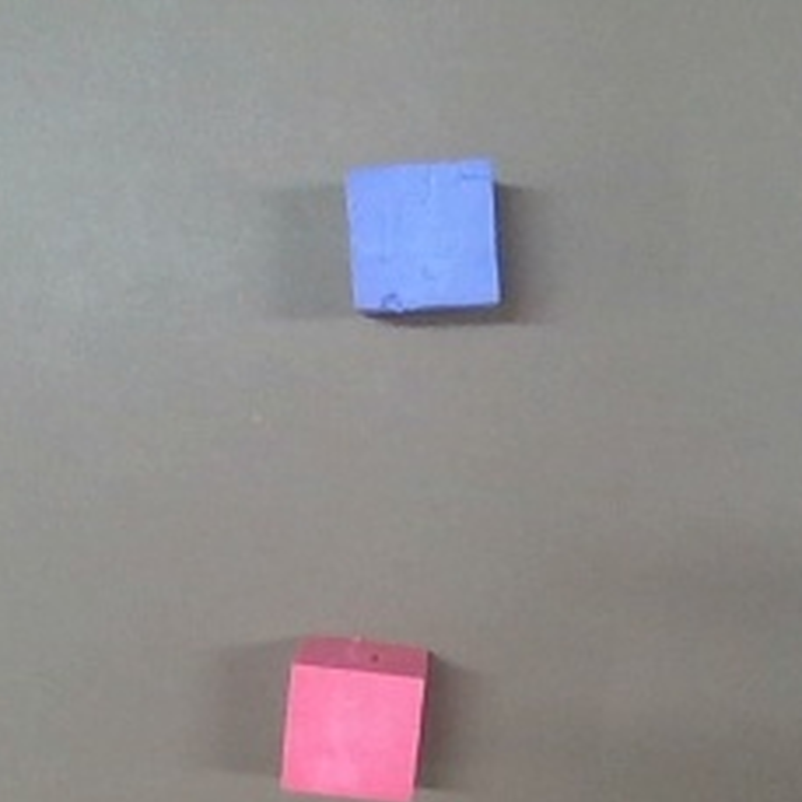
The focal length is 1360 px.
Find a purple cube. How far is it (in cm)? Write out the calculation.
Pixel: (425, 218)
Edge pixels: (418, 162), (429, 309)
Apparent span = √((429 − 418)² + (309 − 162)²) = 147 px
True span ≈ 6.1 cm
Depth = focal length × true span ÷ apparent span = 1360 × 6.1 ÷ 147 = 56.4 cm
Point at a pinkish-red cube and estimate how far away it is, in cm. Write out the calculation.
Pixel: (355, 691)
Edge pixels: (290, 711), (422, 726)
Apparent span = √((422 − 290)² + (726 − 711)²) = 133 px
True span ≈ 5.9 cm
Depth = focal length × true span ÷ apparent span = 1360 × 5.9 ÷ 133 = 60.3 cm
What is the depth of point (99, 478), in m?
0.650
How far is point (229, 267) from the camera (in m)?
0.631
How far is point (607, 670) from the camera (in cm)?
66.0
